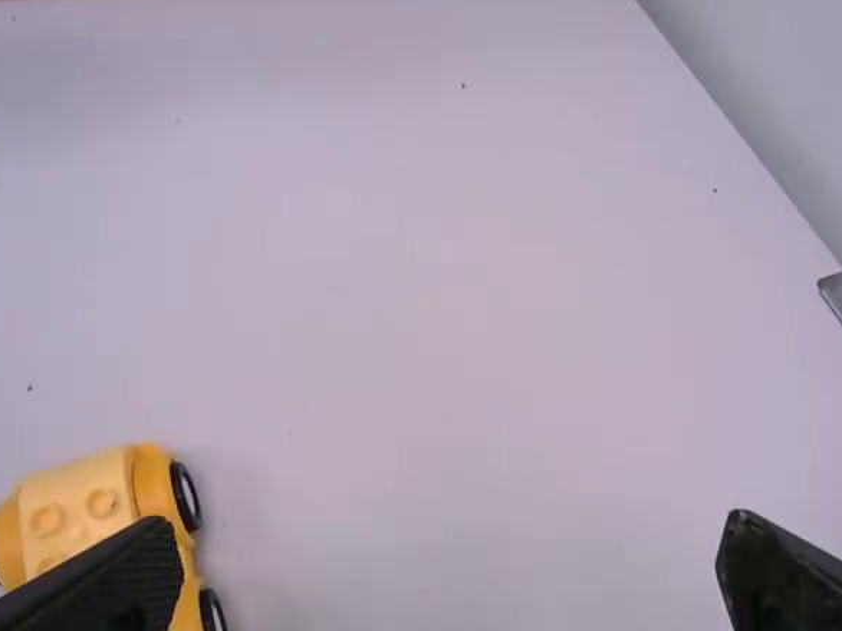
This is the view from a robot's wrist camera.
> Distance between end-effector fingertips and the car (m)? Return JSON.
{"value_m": 0.149}
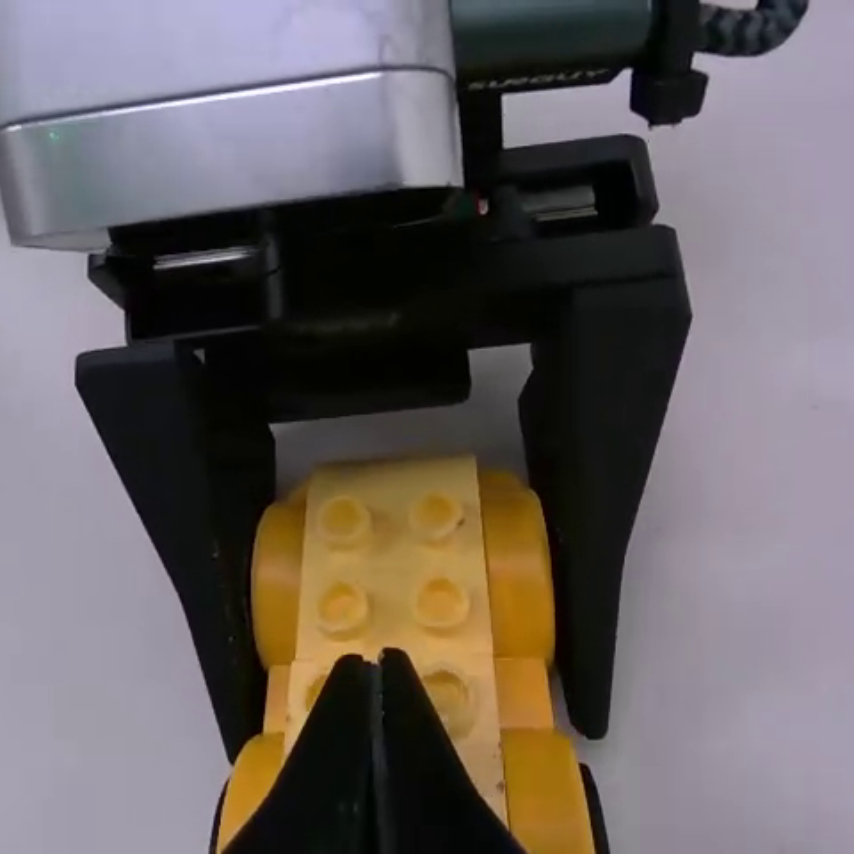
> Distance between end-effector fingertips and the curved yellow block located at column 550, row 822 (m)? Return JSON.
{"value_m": 0.032}
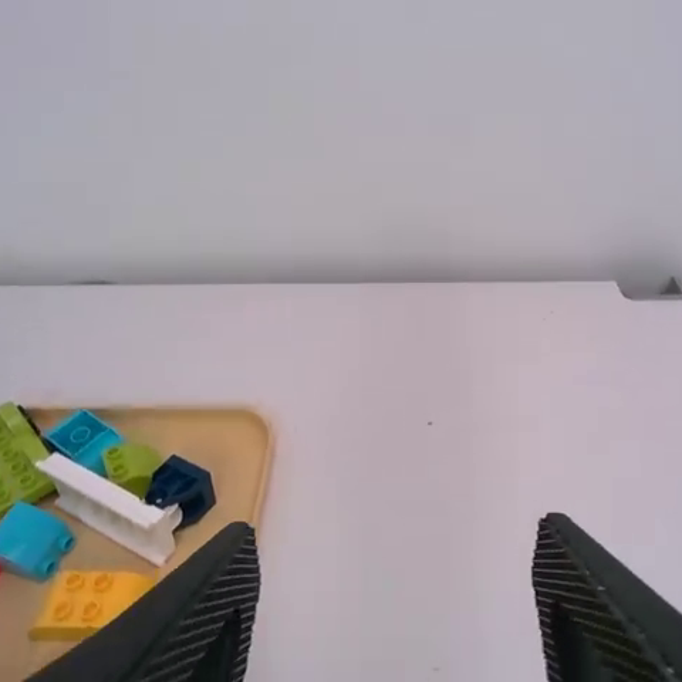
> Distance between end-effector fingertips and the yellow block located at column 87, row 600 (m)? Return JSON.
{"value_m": 0.299}
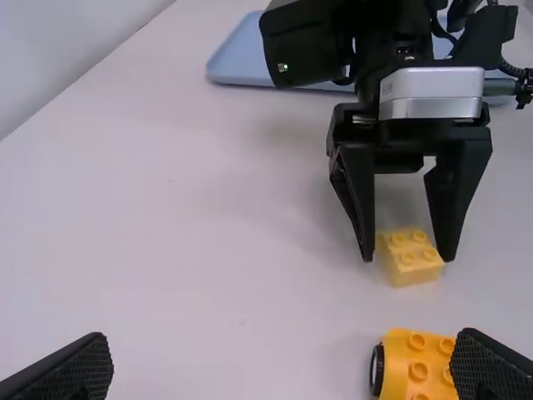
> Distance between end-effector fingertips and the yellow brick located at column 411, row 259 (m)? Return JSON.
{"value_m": 0.167}
